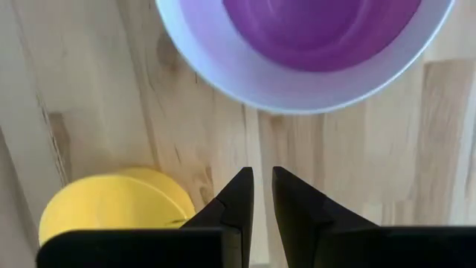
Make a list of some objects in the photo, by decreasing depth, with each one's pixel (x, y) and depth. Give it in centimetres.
purple bowl: [303, 35]; 18.0 cm
yellow cup: [137, 197]; 17.6 cm
white bowl: [204, 34]; 15.0 cm

